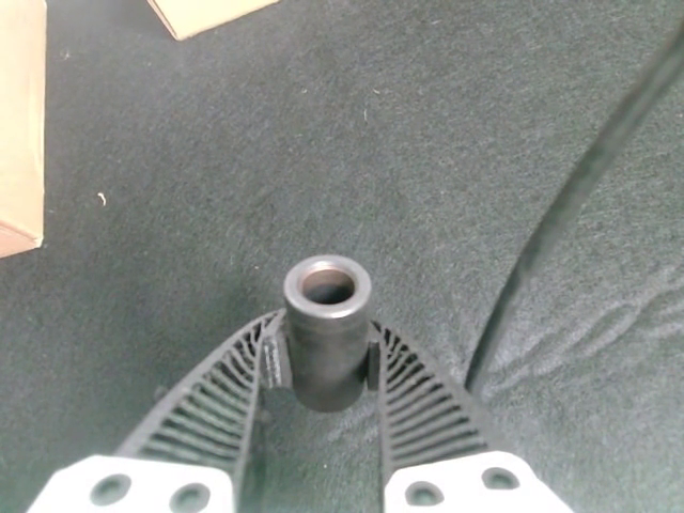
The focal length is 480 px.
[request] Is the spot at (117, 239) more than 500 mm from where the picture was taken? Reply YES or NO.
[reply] NO
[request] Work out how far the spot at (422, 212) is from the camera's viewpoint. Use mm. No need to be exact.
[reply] 181
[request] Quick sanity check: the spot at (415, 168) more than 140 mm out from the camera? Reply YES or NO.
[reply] YES
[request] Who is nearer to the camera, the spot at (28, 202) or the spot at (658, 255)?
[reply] spot at (658, 255)
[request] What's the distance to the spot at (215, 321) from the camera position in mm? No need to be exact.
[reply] 184
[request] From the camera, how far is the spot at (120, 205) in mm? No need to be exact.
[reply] 208
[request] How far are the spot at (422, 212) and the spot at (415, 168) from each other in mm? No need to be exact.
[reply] 19
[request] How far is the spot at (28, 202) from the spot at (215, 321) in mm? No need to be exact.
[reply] 97
